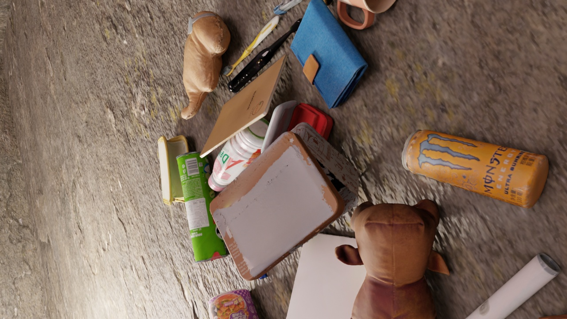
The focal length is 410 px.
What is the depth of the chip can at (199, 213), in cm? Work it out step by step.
Opposite edges: (190, 152), (211, 260)
True span parallel to the image plane ≈ 24.1 cm
Apparent span = √((211 − 190)² + (260 − 152)²) = 110 px
Depth = focal length × true span ÷ apparent span = 410 × 24.1 ÷ 110 = 89.8 cm
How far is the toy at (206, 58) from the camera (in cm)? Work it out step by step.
Opposite edges: (206, 10), (189, 119)
True span parallel to the image plane ≈ 23.0 cm
Apparent span = √((206 − 189)² + (119 − 10)²) = 110 px
Depth = focal length × true span ÷ apparent span = 410 × 23.0 ÷ 110 = 85.7 cm
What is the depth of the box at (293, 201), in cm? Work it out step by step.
Opposite edges: (224, 243), (341, 154)
True span parallel to the image plane ≈ 20.5 cm
Apparent span = √((341 − 224)² + (243 − 154)²) = 147 px
Depth = focal length × true span ÷ apparent span = 410 × 20.5 ÷ 147 = 57.2 cm
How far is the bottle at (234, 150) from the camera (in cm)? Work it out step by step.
Opposite edges: (208, 181), (268, 122)
True span parallel to the image plane ≈ 16.3 cm
Apparent span = √((268 − 208)² + (181 − 122)²) = 84 px
Depth = focal length × true span ÷ apparent span = 410 × 16.3 ÷ 84 = 79.6 cm
